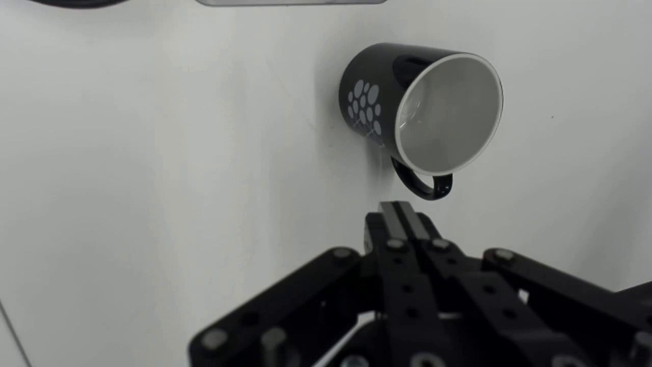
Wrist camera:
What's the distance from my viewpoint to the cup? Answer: 9.8 in
